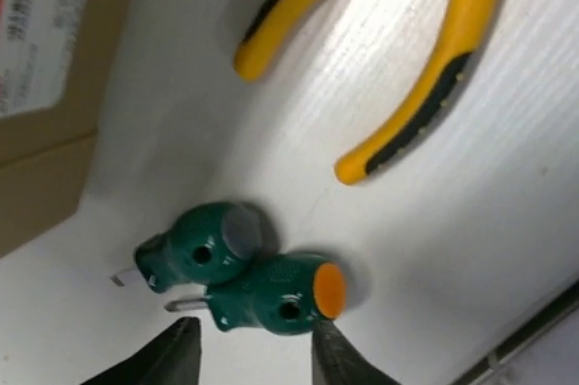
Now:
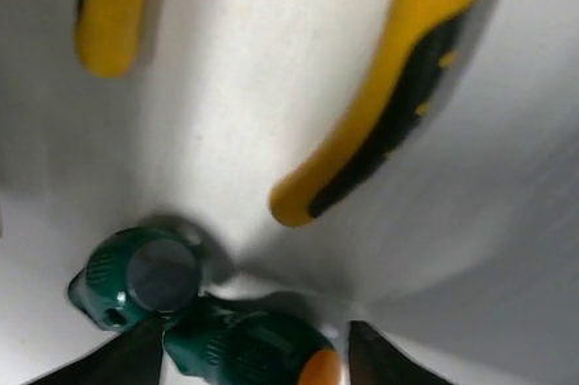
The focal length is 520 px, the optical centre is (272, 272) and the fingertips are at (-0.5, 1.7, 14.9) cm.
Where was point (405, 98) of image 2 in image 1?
[436, 93]
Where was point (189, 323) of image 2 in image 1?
[238, 277]
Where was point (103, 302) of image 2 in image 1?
[194, 244]
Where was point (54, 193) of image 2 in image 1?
[139, 185]
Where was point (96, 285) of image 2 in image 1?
[190, 230]
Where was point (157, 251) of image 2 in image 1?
[236, 213]
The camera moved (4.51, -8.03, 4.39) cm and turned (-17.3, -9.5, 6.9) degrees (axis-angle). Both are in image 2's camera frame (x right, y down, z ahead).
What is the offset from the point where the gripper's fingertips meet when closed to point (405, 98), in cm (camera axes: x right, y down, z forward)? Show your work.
Same point in image 1: (436, 93)
Lens distortion: small
Without the rotation = (436, 93) rotated by (17.3, 9.5, -6.9) degrees = (539, -165)
Parallax in y = -165 - 98 = -263 px
Pixels from centre = -165 - 272 = -437 px
Depth = (focal length * move down - pixels from centre * move ahead) / parallax = (520 * (-8.03) - (-437) * 4.39) / (-263) = (-4175.6 - (-1918.43)) / (-263) = -2257.17 / (-263) = 8.6 cm
Right of the camera = (x - centre x) * depth / focal length = (405 - 272) * 8.6 / 520 = 2.2 cm
Down from the camera = (y - centre y) * depth / focal length = (98 - 272) * 8.6 / 520 = -2.9 cm
Offset = (right, down, depth) - fingertips = (2.2, -2.9, 8.6) - (-0.5, 1.7, 14.9) = (2.7, -4.6, -6.3) cm
Between the fingers? no
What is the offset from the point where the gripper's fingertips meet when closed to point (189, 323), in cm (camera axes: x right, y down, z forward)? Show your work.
Same point in image 1: (238, 277)
Lens distortion: small
Without the rotation = (238, 277) rotated by (17.3, 9.5, -6.9) degrees = (316, 114)
Parallax in y = 114 - 323 = -209 px
Pixels from centre = 114 - 272 = -158 px
Depth = (focal length * move down - pixels from centre * move ahead) / parallax = (520 * (-8.03) - (-158) * 4.39) / (-209) = (-4175.6 - (-693.62)) / (-209) = -3481.98 / (-209) = 16.7 cm
Right of the camera = (x - centre x) * depth / focal length = (189 - 272) * 16.7 / 520 = -2.7 cm
Down from the camera = (y - centre y) * depth / focal length = (323 - 272) * 16.7 / 520 = 1.6 cm
Offset = (right, down, depth) - fingertips = (-2.7, 1.6, 16.7) - (-0.5, 1.7, 14.9) = (-2.2, -0.1, 1.8) cm
Between the fingers? maybe
